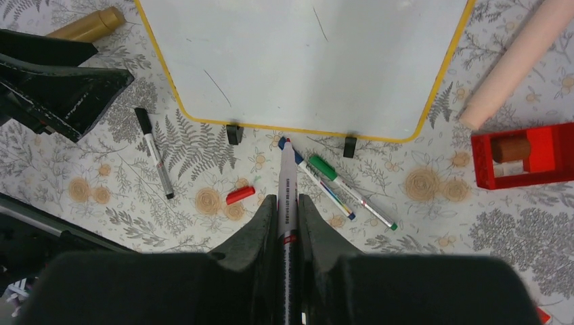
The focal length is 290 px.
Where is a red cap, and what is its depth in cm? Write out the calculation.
Pixel: (240, 196)
Edge pixels: (226, 200), (254, 188)
Apparent size = sqrt((254 - 226)^2 + (200 - 188)^2) = 30 px
Physical size ≈ 4.3 cm
Depth = focal length * physical size / apparent size = 290 * 4.3 / 30 = 41.6 cm
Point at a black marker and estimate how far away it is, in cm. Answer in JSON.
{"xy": [158, 161], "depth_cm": 42.0}
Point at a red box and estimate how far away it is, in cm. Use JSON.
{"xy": [521, 156], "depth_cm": 32.6}
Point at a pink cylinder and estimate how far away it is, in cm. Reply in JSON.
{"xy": [521, 61], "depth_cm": 31.9}
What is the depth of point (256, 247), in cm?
8.1
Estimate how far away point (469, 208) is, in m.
0.363
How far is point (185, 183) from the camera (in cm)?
42.4
